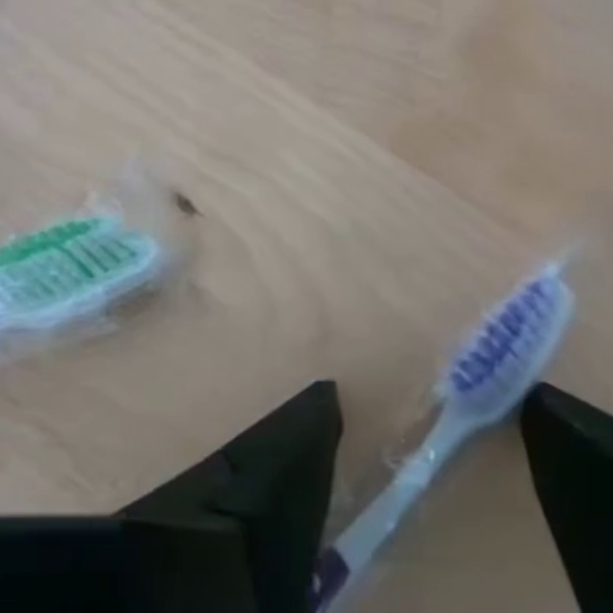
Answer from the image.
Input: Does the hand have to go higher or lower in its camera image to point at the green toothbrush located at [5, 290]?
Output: Up
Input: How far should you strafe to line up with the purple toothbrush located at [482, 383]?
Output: Right: 0.009 m
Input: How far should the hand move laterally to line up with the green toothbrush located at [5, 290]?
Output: Left: 0.073 m
